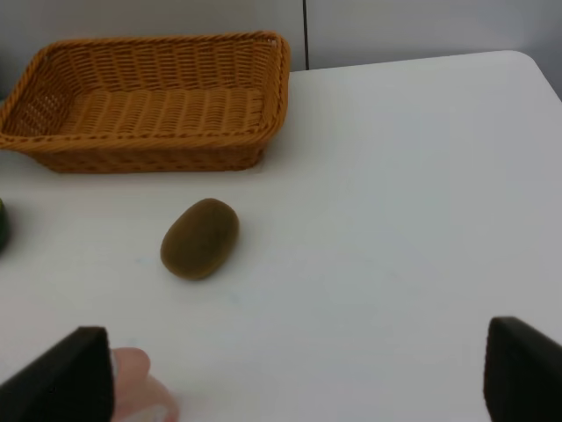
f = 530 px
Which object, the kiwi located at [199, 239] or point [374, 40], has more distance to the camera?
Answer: Point [374, 40] is the farther one.
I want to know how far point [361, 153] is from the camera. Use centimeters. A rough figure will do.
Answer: I'd estimate 56 cm.
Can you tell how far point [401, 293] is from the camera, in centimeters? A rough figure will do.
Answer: I'd estimate 44 cm.
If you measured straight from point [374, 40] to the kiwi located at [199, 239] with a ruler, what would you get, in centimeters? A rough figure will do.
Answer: Somewhere around 36 cm.
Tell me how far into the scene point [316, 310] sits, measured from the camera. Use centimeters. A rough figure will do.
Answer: About 44 cm from the camera.
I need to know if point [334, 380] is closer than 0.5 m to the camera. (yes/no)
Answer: yes
